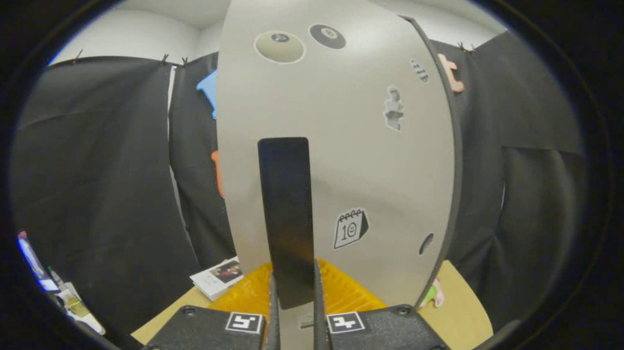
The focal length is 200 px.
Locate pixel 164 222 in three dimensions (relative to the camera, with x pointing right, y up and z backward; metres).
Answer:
(-0.728, -0.257, -0.759)

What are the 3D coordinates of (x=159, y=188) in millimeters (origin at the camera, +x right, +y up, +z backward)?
(-739, -59, -756)

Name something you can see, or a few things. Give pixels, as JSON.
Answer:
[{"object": "ribbed mat", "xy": [346, 291]}, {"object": "table", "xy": [463, 309]}, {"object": "grey cabinet door", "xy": [349, 146]}]

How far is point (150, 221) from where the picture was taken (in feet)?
2.27

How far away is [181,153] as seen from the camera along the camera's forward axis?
0.80 m

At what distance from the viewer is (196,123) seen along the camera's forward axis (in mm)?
799

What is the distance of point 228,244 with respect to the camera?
2.710ft

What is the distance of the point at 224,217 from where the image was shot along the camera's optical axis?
0.81 m

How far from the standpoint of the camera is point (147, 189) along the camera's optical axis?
69.7 centimetres

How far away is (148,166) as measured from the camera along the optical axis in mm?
710

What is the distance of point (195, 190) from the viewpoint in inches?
31.91
